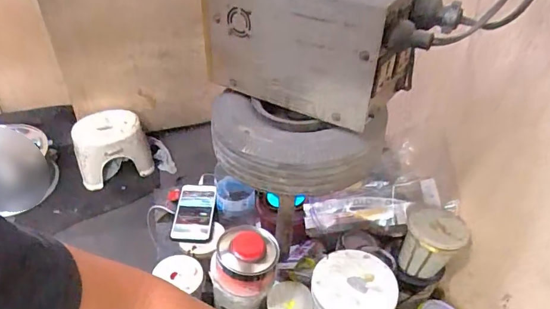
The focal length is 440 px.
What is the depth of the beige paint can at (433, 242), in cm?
74.4
